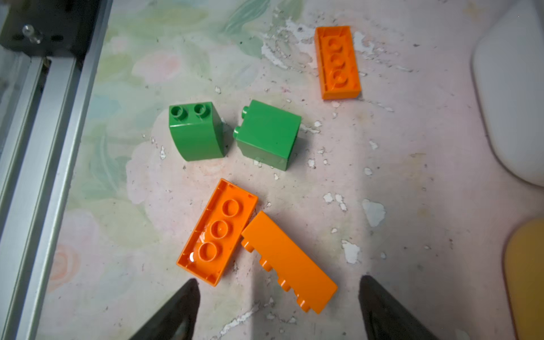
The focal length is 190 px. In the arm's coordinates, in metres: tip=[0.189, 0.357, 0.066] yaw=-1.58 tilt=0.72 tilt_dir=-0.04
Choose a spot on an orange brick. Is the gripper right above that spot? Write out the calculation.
Orange brick: pixel (301, 275)
Going straight down, the gripper lands at: (273, 276)
Error right in the image ≈ 0.017 m
Error up in the image ≈ 0.000 m
Image right, in the arm's axes = (cos(yaw), sin(yaw)) = (cos(-1.58), sin(-1.58)) = (-0.009, -1.000)
Image up, in the arm's axes = (-sin(yaw), cos(yaw)) = (1.000, -0.009)
Move = error right × image right + error up × image up = 0.017 × (-0.009, -1.000) + 0.000 × (1.000, -0.009) = (0.000, -0.017) m
New position = tip + move = (0.189, 0.357) + (0.000, -0.017) = (0.189, 0.340) m
Distance to move = √(0.000² + (-0.017)²) = 0.017 m
Lined up (within 0.02 m)? 0.017 < 0.02, so yes
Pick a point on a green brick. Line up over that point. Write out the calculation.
Green brick: pixel (265, 136)
Going straight down, the gripper lands at: (273, 276)
Error right in the image ≈ -0.006 m
Error up in the image ≈ 0.084 m
Image right, in the arm's axes = (cos(yaw), sin(yaw)) = (cos(-1.58), sin(-1.58)) = (-0.009, -1.000)
Image up, in the arm's axes = (-sin(yaw), cos(yaw)) = (1.000, -0.009)
Move = error right × image right + error up × image up = -0.006 × (-0.009, -1.000) + 0.084 × (1.000, -0.009) = (0.084, 0.005) m
New position = tip + move = (0.189, 0.357) + (0.084, 0.005) = (0.273, 0.362) m
Distance to move = √(0.084² + 0.005²) = 0.084 m
Lined up to begin with (within 0.02 m)? 0.084 ≥ 0.02, so no
